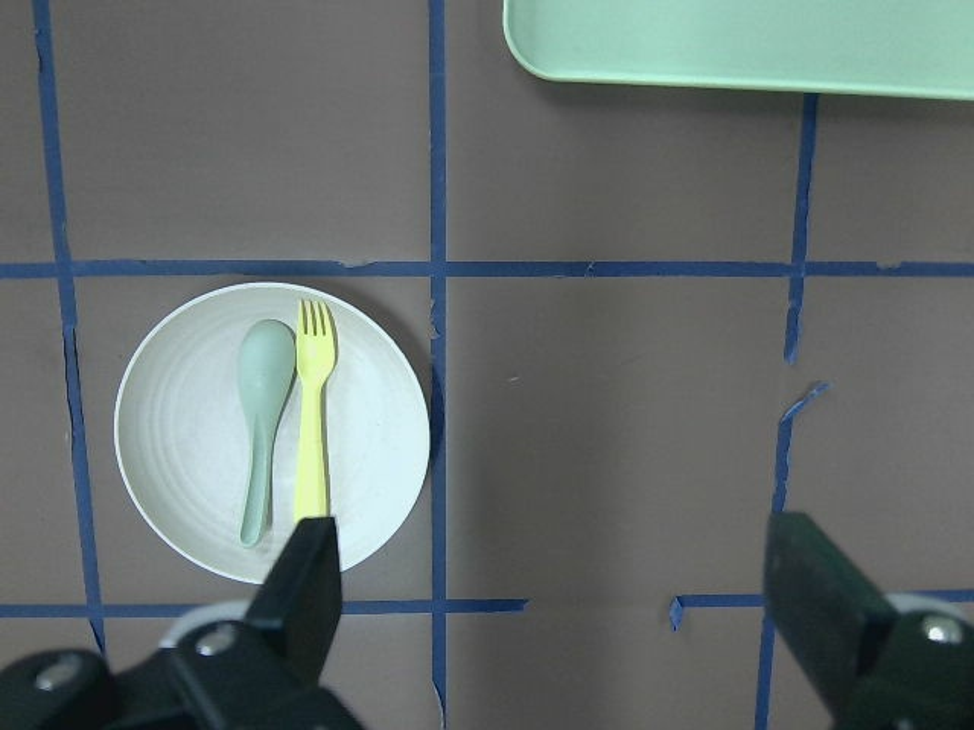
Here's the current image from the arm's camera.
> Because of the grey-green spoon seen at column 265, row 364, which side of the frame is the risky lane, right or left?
left
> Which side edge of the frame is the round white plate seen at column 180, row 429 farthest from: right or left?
right
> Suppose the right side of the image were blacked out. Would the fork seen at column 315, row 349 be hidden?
no
